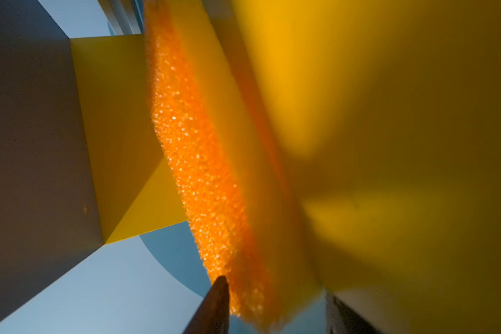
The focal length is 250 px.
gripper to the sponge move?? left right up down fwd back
0.3 in left / 1.2 in up / 0.0 in forward
